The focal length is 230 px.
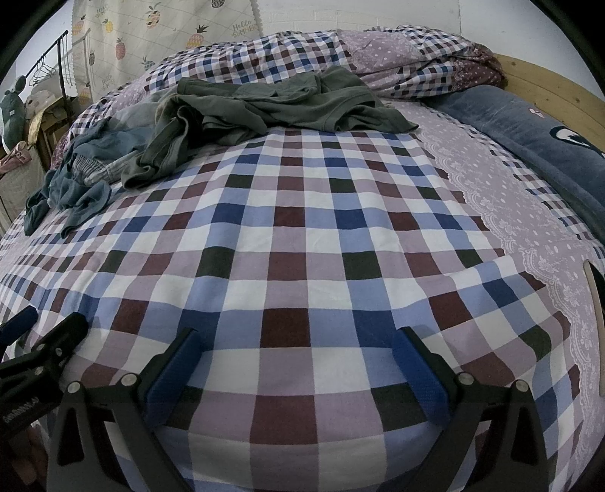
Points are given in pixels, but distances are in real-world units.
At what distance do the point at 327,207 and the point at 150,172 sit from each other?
0.214m

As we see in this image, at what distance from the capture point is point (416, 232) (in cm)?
17.3

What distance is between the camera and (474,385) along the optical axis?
0.056 m

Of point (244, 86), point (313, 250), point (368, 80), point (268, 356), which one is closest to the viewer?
point (268, 356)

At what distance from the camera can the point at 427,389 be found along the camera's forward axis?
0.070 metres

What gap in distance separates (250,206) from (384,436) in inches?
7.17

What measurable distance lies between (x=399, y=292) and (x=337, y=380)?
0.220 ft

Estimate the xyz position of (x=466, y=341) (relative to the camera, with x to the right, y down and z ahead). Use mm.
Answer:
(90, 42, 96)

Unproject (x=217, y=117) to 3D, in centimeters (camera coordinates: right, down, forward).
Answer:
(-10.8, -19.3, 25.3)

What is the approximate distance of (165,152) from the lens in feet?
0.768

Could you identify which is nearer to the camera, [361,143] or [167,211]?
[167,211]

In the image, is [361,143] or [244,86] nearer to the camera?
[361,143]

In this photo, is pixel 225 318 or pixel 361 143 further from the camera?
pixel 361 143

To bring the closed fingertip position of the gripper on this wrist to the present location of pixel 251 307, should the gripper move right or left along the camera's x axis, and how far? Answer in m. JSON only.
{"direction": "left", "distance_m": 0.027}

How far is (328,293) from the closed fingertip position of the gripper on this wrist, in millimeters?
25

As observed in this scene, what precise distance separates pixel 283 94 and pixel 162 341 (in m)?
0.398

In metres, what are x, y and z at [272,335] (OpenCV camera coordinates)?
(-0.013, 0.037, 0.115)

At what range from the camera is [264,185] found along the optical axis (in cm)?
20.6

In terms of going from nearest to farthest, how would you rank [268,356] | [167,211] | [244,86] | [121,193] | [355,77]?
1. [268,356]
2. [167,211]
3. [121,193]
4. [355,77]
5. [244,86]

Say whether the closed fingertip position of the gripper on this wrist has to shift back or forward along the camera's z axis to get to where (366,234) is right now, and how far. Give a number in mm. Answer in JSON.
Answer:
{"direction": "forward", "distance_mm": 41}

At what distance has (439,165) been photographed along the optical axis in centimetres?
25.4

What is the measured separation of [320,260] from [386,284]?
0.045 meters

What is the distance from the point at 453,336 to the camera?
0.101 m

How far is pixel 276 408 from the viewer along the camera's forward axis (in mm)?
88

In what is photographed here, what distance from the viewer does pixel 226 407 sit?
88mm

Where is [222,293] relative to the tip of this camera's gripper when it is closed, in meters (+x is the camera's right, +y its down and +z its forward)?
(-0.046, -0.018, 0.004)

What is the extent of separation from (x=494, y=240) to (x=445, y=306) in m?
0.120
